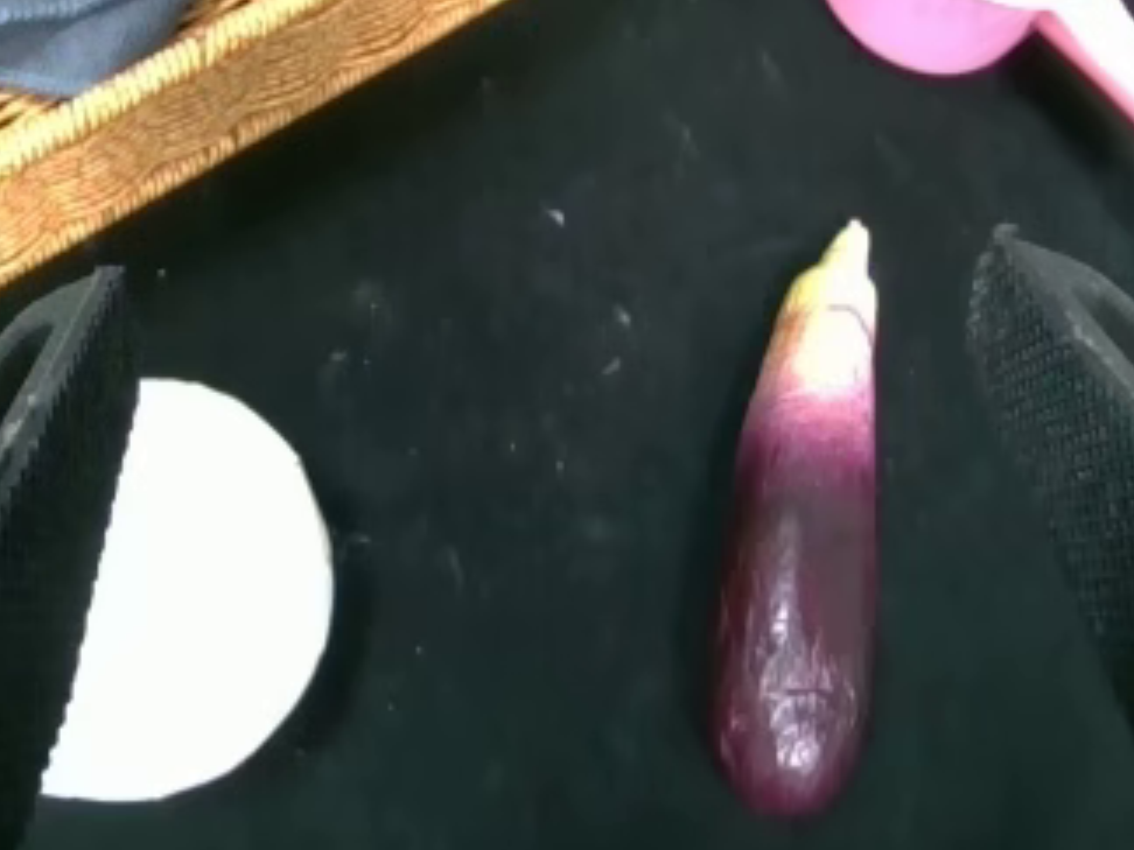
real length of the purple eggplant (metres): 0.150
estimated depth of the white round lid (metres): 0.279
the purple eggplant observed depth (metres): 0.288
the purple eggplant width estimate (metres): 0.036
